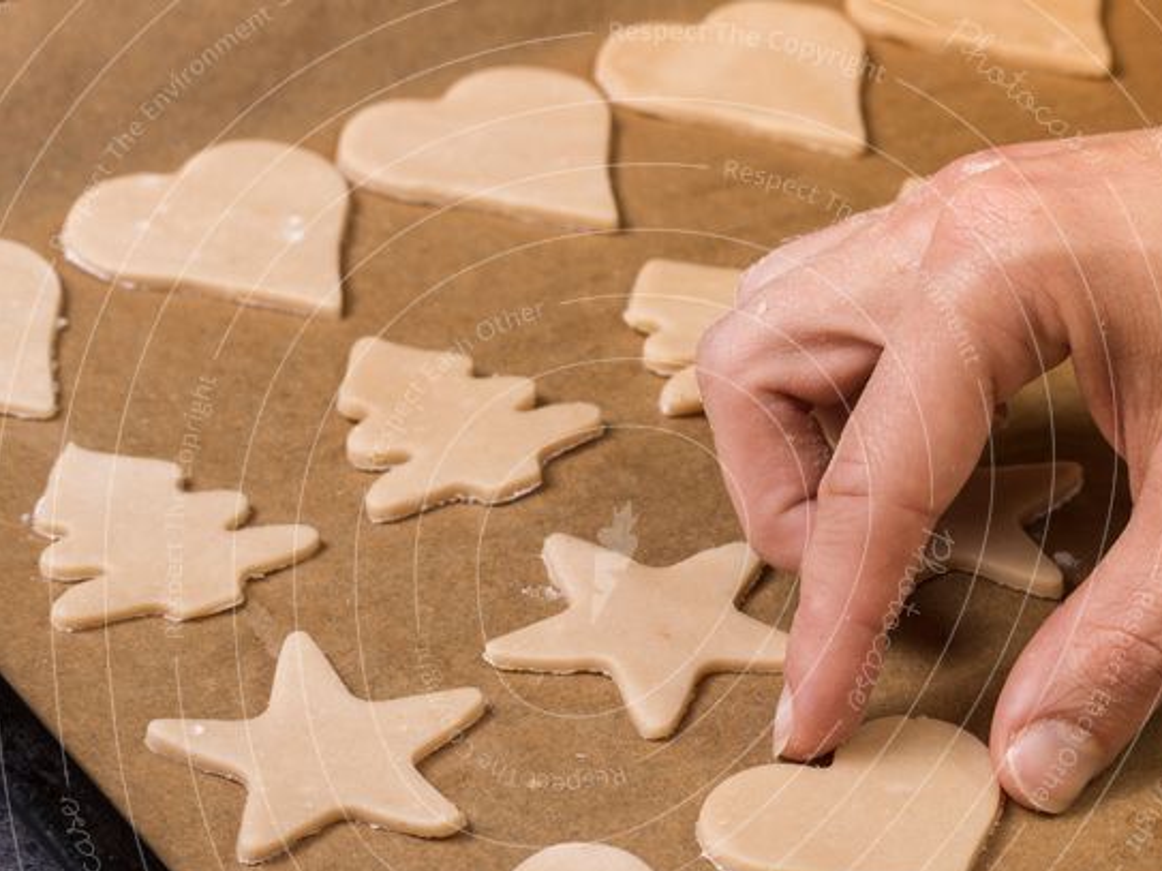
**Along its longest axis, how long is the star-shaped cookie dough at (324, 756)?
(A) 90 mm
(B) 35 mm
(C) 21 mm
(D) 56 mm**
D

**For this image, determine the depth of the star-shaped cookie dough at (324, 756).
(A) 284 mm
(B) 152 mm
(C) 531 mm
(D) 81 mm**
C

